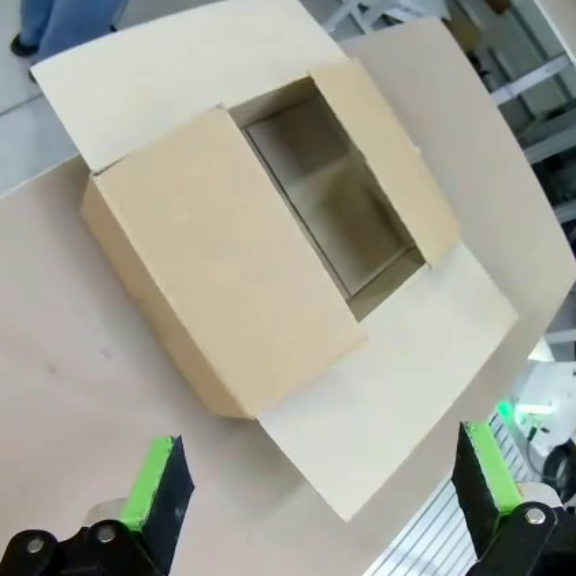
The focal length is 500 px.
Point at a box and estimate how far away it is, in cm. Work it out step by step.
Location: (270, 222)
Edge pixels: (204, 112), (351, 347)
Apparent size = sqrt((351 - 204)^2 + (347 - 112)^2) = 277 px
Physical size ≈ 23.4 cm
Distance = focal length * physical size / apparent size = 500 * 23.4 / 277 = 42.2 cm
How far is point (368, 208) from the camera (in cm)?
64.7
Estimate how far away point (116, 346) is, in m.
0.47
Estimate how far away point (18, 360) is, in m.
0.42
